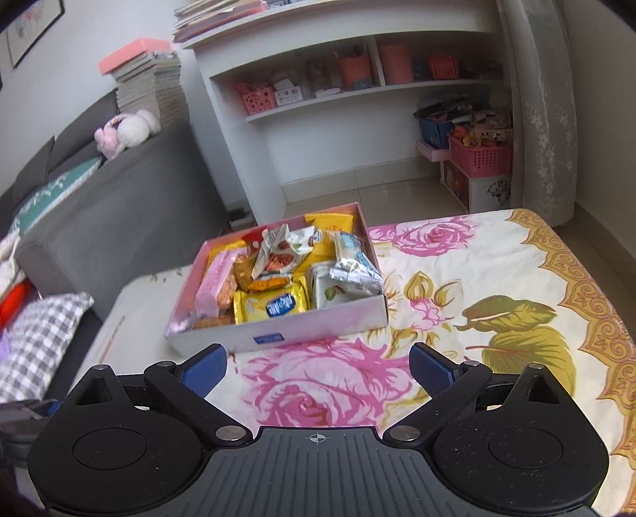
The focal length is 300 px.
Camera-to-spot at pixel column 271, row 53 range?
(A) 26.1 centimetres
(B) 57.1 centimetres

B

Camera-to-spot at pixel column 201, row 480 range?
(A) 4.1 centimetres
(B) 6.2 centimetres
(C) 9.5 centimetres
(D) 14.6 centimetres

A

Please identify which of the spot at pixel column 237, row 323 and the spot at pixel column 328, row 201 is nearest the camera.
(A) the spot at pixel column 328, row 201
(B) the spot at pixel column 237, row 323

B

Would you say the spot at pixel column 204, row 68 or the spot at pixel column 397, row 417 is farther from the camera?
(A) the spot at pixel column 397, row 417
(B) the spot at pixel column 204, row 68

B

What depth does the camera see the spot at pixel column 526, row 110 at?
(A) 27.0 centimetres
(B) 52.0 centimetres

B

